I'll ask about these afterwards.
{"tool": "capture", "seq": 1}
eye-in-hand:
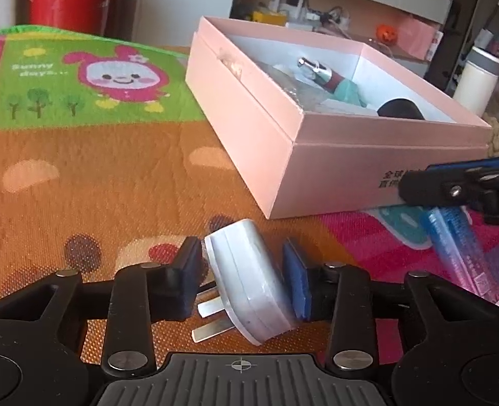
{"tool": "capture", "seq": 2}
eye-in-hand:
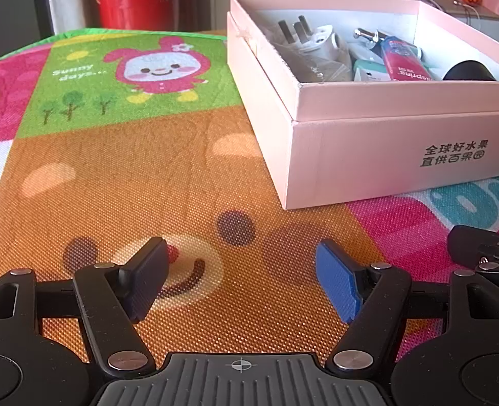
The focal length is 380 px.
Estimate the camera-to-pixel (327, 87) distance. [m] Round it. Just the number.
0.15
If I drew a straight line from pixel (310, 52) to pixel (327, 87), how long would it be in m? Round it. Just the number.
0.13
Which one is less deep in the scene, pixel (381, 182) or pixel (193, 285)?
pixel (193, 285)
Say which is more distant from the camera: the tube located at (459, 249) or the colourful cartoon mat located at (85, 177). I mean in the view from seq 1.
colourful cartoon mat
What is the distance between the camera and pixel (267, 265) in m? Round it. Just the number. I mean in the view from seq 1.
0.13
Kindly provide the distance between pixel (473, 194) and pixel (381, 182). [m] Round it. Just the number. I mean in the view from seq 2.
0.07
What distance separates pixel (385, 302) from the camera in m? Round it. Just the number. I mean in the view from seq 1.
0.09
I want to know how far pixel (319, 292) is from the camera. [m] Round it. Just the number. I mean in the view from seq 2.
0.16
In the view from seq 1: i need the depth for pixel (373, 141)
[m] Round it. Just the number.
0.21
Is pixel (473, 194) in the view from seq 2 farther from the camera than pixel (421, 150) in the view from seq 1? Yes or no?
no
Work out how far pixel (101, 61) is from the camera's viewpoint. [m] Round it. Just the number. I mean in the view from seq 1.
0.35
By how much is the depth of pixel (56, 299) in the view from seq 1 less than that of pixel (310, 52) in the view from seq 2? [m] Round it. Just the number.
0.19
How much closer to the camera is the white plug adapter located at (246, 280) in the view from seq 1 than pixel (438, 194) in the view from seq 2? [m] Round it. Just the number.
0.08
